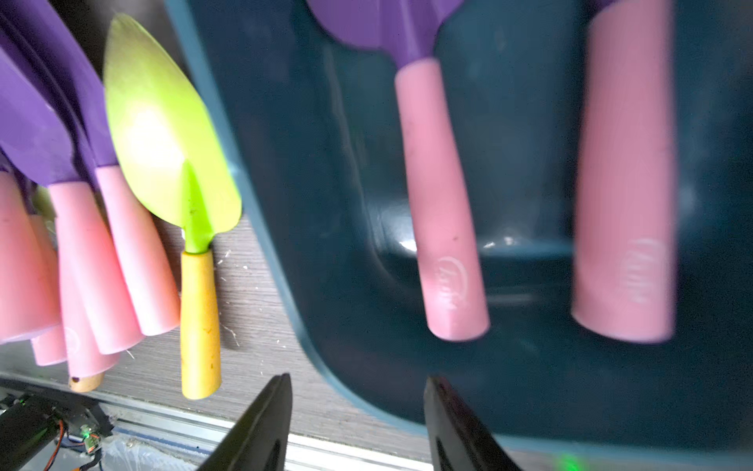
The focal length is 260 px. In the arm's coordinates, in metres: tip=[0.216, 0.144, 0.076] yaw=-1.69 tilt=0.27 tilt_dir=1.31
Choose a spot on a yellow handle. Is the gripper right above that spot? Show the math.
Yellow handle: at (200, 326)
Spot straight below the gripper: (394, 284)
Error right in the image ≈ -0.125 m
Error up in the image ≈ -0.039 m
Image right, in the arm's axes = (cos(yaw), sin(yaw)) = (cos(-1.69), sin(-1.69)) = (-0.119, -0.993)
Image up, in the arm's axes = (-sin(yaw), cos(yaw)) = (0.993, -0.119)
Move = error right × image right + error up × image up = -0.125 × (-0.119, -0.993) + (-0.039) × (0.993, -0.119) = (-0.024, 0.129) m
Goal = tip + move = (0.216, 0.144) + (-0.024, 0.129) = (0.192, 0.273) m
Distance to move = √((-0.024)² + 0.129²) = 0.131 m
Lined up (within 0.02 m)? 0.131 ≥ 0.02, so no
